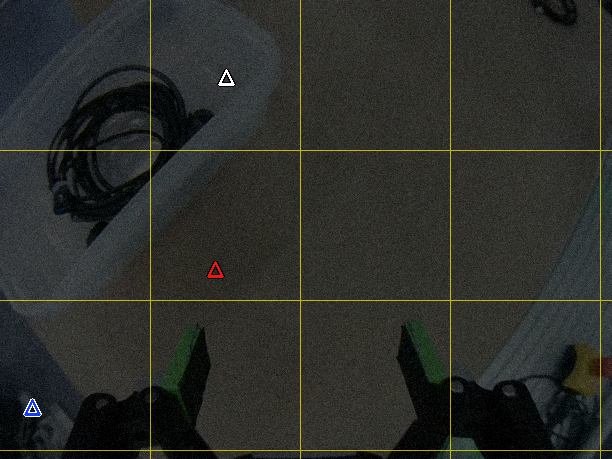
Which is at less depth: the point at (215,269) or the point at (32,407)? the point at (215,269)
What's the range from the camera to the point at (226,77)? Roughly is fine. 14 in
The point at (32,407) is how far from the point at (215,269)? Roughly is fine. 61 in
